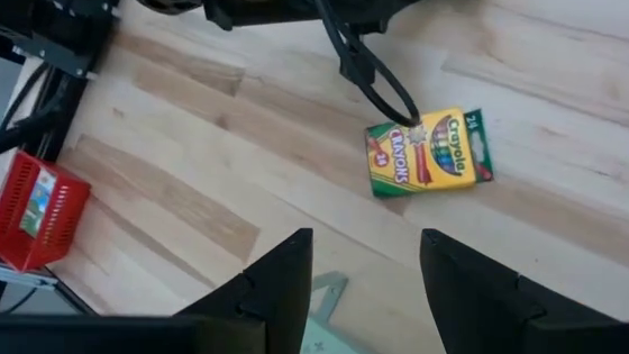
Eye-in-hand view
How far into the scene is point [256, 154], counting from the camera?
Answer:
approx. 457 mm
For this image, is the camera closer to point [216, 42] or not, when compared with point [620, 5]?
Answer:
no
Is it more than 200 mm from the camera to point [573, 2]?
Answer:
yes
